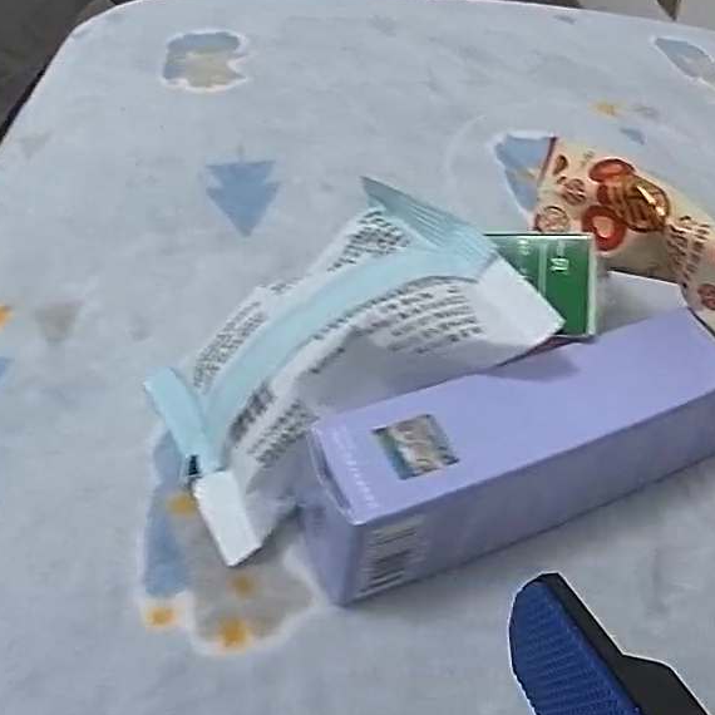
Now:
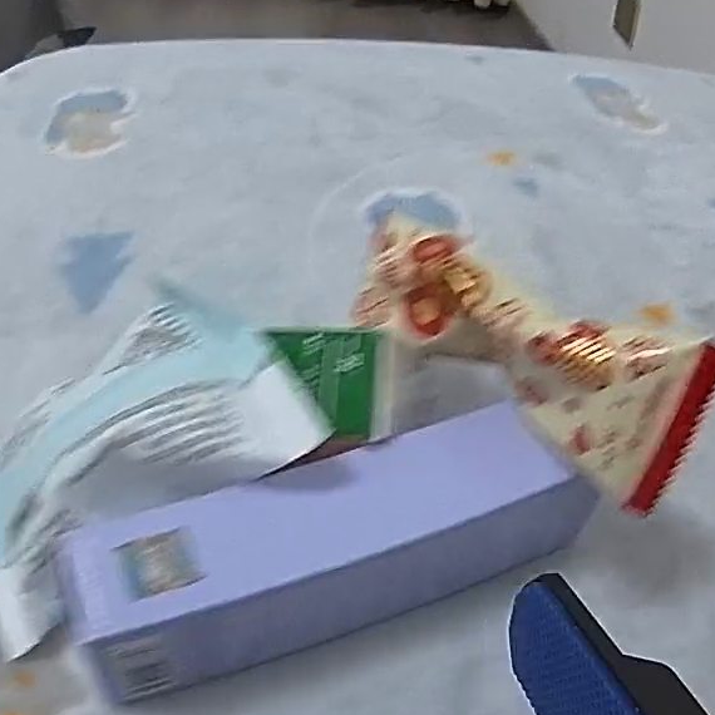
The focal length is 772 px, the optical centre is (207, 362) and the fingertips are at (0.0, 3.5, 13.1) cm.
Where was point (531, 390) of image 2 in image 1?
[710, 296]
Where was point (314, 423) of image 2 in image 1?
[544, 315]
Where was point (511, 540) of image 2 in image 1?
[689, 437]
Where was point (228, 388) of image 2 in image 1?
[459, 282]
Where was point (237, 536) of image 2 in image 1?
[481, 420]
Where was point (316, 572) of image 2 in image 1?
[554, 454]
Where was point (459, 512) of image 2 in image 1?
[664, 401]
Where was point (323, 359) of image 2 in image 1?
[536, 260]
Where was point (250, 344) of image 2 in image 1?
[469, 244]
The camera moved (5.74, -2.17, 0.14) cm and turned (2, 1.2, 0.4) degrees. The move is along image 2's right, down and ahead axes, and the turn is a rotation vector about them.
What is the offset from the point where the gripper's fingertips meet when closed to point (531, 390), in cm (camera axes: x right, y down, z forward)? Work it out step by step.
Same point in image 1: (710, 296)
Lens distortion: too large to triangulate
Estimated depth ≈ 19.5 cm
Right of the camera ≈ 8.7 cm
Down from the camera ≈ 0.8 cm
Offset = (right, down, depth) − fingertips = (8.7, 0.8, 19.5) − (0.0, 3.5, 13.1) = (8.7, -2.7, 6.4) cm
Between the fingers? no
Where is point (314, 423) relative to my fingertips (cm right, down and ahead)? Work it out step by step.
Same point in image 1: (544, 315)
Lens distortion: too large to triangulate
Estimated depth ≈ 18.4 cm
Right of the camera = (x − centre x) × depth ÷ focal length = (314 − 207) × 18.4 ÷ 772 = 2.6 cm
Down from the camera = (y − centre y) × depth ÷ focal length = (423 − 362) × 18.4 ÷ 772 = 1.5 cm
Offset = (right, down, depth) − fingertips = (2.6, 1.5, 18.4) − (0.0, 3.5, 13.1) = (2.6, -2.0, 5.3) cm
Between the fingers? no
